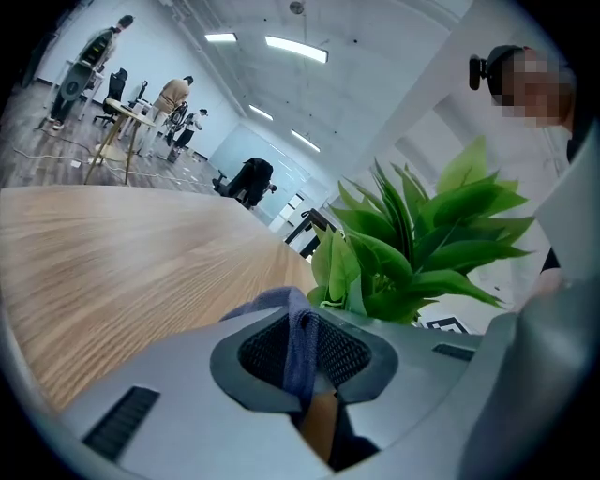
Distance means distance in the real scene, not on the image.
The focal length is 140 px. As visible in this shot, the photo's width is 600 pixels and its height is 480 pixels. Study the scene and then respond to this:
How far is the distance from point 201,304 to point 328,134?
5295 mm

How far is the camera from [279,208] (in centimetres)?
536.1

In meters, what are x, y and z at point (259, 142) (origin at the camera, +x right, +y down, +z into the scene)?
(-1.559, -3.798, 4.754)

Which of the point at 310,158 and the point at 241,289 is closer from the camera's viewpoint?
the point at 241,289

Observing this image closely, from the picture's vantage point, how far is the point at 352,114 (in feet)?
8.797

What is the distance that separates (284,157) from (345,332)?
5875 millimetres

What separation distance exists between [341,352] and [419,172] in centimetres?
403.4

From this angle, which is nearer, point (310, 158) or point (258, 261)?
point (258, 261)

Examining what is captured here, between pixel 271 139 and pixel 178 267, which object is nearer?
pixel 178 267

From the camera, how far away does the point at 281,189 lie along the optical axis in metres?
5.219

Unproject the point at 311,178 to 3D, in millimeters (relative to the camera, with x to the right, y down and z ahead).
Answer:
(488, -2446, 5378)

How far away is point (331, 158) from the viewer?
4.608 meters

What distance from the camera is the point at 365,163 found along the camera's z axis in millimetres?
1838

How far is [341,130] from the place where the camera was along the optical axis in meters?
3.450

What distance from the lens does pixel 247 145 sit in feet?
15.544

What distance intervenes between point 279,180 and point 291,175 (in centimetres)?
46.6

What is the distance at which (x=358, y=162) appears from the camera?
1936mm

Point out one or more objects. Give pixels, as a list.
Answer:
- cloth (297, 337)
